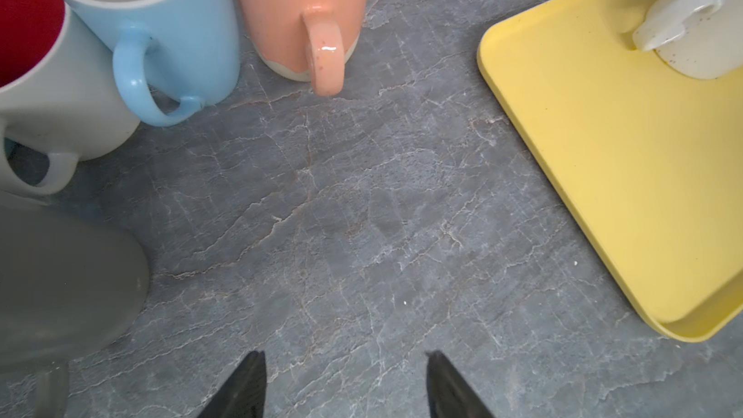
[request] If I poke the plain grey cylindrical mug seen at <31, 281> on its right side, will it slide toward the centre of the photo?
[reply] no
[request] Suppose the image is mirrored so that its top and bottom trade places. Is the plain grey cylindrical mug seen at <31, 281> then on the right or left side?
[reply] left
[request] In the picture, is moving to the tray seen at <661, 151> from the centre a move towards or away from the left edge?
[reply] away from
